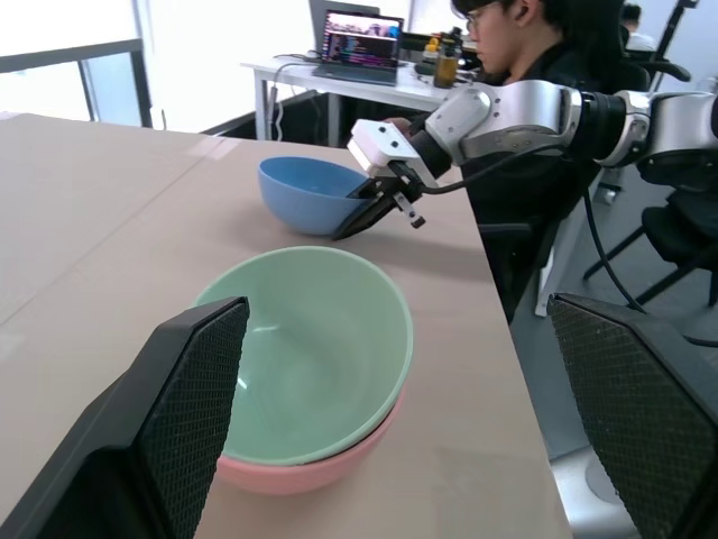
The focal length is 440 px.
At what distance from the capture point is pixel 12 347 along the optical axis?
310 mm

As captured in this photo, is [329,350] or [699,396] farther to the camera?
[329,350]

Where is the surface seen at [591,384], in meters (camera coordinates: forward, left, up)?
(0.085, -0.045, -0.022)

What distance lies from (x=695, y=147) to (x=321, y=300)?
334 millimetres

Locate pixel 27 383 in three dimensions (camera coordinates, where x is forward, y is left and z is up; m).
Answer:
(0.284, 0.216, -0.073)

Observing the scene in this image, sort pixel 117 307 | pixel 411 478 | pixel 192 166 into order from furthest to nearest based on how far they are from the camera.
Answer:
pixel 192 166, pixel 117 307, pixel 411 478

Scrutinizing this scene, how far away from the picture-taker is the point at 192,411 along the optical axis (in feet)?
0.232

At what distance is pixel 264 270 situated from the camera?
0.276m

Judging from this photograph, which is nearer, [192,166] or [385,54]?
[192,166]

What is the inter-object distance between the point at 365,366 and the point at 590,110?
0.997 feet

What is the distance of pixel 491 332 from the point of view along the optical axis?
0.367 metres

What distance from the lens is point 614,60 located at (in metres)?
0.830

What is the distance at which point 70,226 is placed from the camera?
1.488 feet

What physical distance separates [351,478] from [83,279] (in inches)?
11.52

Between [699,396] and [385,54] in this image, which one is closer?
[699,396]

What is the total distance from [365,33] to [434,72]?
260 mm

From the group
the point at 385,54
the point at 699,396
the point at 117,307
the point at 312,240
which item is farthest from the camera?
the point at 385,54

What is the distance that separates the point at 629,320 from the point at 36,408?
321 millimetres

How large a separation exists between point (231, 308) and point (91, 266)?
1.219 feet

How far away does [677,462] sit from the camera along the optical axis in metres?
0.063

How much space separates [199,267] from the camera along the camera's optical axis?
1.335ft

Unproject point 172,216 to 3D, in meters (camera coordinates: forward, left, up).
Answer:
(0.487, 0.206, 0.061)

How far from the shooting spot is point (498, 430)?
0.939ft
